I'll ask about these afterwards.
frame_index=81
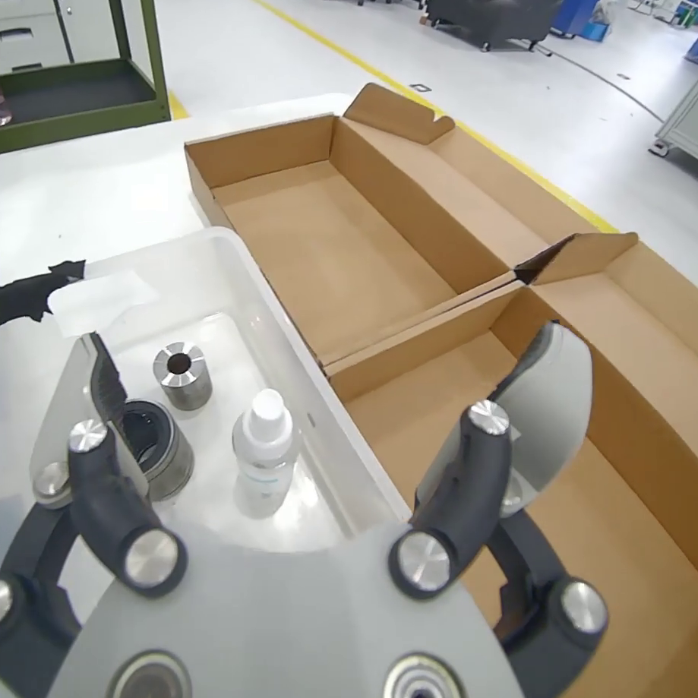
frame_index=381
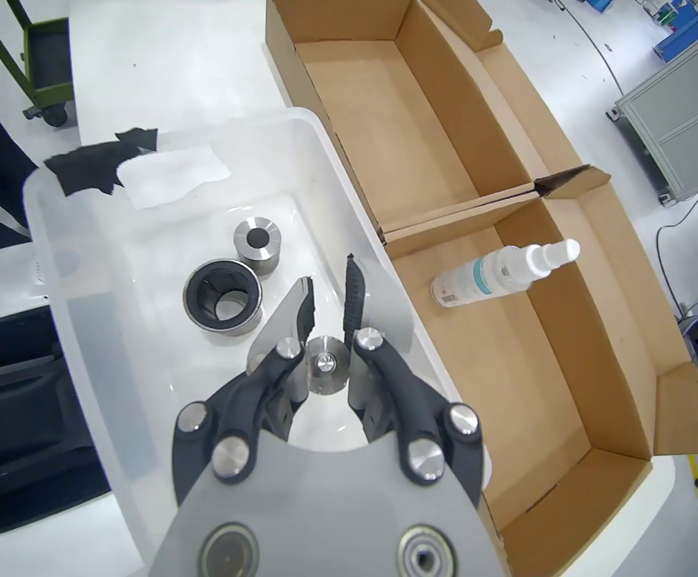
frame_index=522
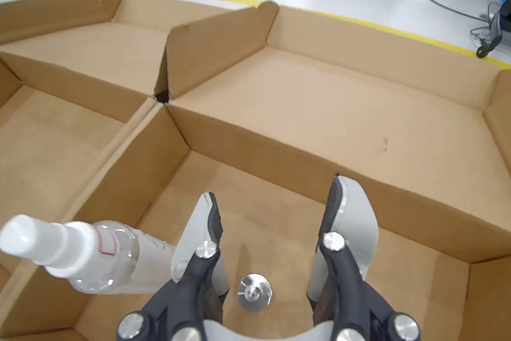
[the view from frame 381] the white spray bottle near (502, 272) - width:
39 millimetres
